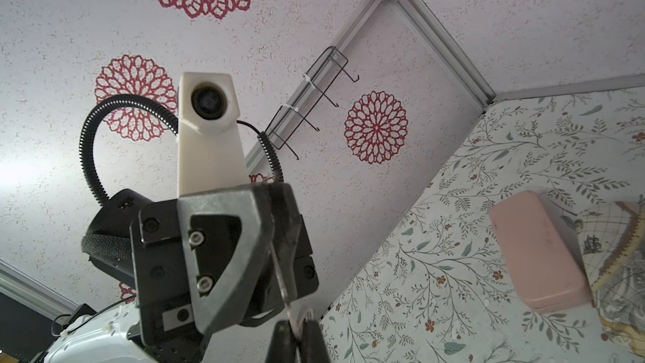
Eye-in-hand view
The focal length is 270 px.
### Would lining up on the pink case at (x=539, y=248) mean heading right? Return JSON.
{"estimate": true}

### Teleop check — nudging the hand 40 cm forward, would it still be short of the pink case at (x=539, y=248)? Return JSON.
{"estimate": false}

